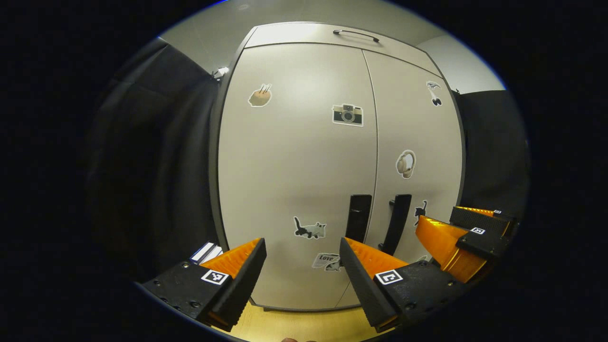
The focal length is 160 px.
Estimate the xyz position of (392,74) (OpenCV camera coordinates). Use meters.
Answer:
(0.175, -0.219, 0.197)

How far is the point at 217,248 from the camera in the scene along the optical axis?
0.456 m

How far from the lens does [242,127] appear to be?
0.702 feet

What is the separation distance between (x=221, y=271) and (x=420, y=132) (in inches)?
13.27

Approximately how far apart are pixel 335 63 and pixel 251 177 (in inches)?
10.56

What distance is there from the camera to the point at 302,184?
22.1 cm

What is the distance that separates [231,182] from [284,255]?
174 mm

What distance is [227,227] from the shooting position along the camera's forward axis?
230 mm

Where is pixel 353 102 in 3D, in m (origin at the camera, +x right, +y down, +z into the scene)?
(0.079, -0.127, 0.208)

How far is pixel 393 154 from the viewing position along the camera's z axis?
0.209 metres

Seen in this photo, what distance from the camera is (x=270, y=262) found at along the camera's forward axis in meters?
0.241

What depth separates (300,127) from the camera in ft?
0.700

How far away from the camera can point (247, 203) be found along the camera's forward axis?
0.739 feet

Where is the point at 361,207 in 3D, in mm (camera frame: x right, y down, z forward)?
(77, 51, 186)

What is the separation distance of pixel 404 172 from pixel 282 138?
0.204 meters

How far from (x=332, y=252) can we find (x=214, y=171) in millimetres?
258

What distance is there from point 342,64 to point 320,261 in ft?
1.375

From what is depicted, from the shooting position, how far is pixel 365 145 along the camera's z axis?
0.696 ft
